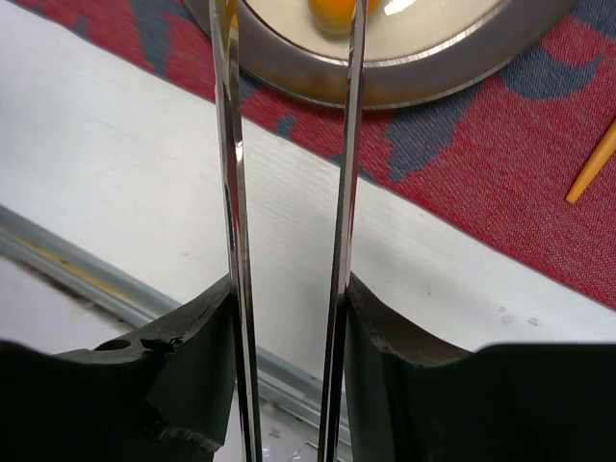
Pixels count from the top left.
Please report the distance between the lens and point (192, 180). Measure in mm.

248 mm

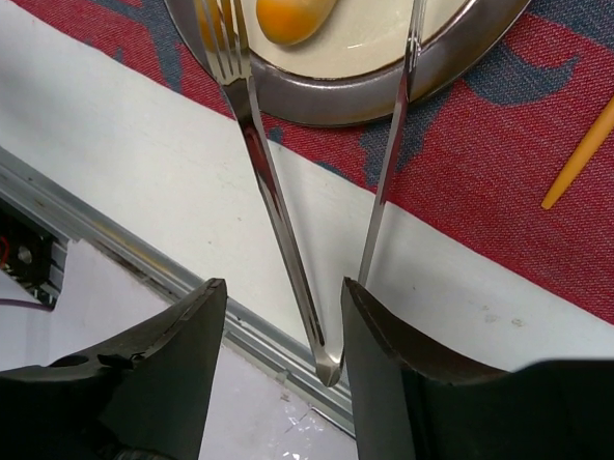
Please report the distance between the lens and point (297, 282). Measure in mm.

301 mm

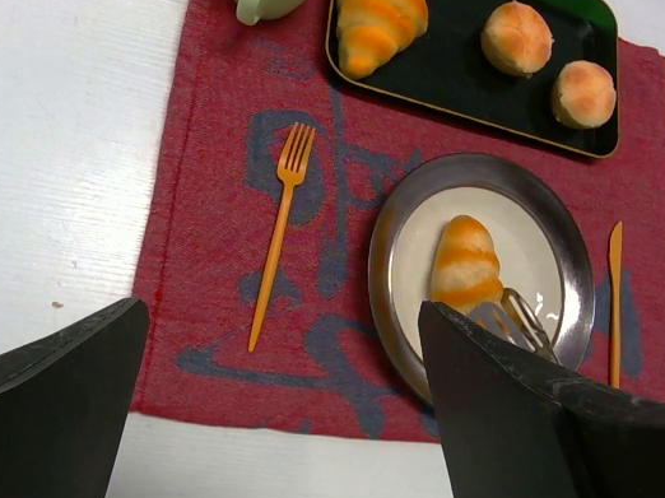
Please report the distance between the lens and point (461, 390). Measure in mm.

116 mm

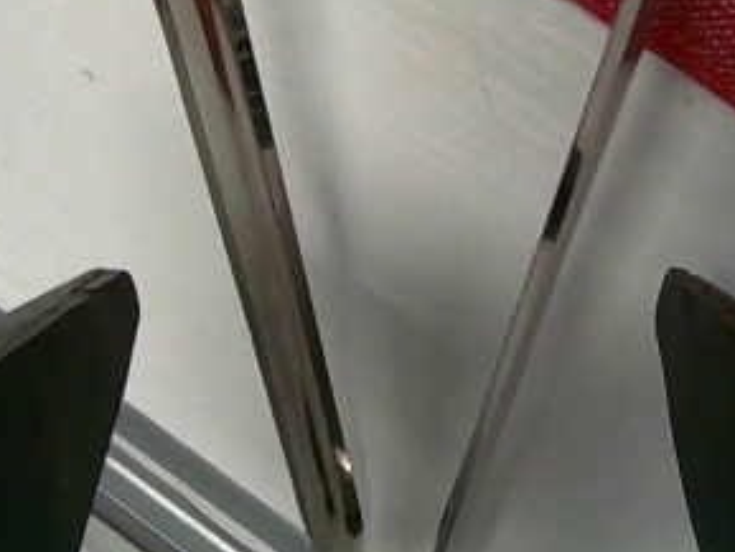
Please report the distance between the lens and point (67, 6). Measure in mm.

209 mm

